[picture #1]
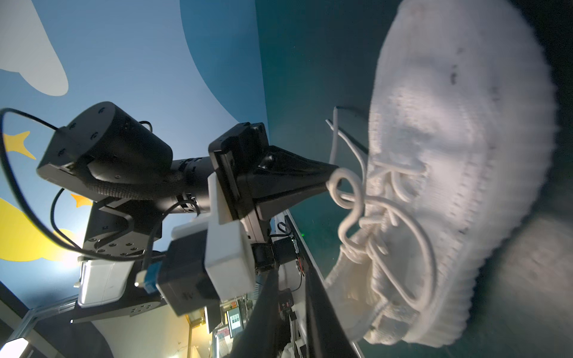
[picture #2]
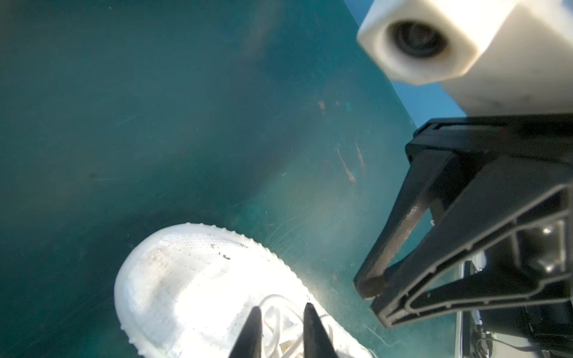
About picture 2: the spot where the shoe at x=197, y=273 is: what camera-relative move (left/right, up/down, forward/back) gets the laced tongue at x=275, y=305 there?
left: 46 mm, up: 29 mm, back: 22 mm

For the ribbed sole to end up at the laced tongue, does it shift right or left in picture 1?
left

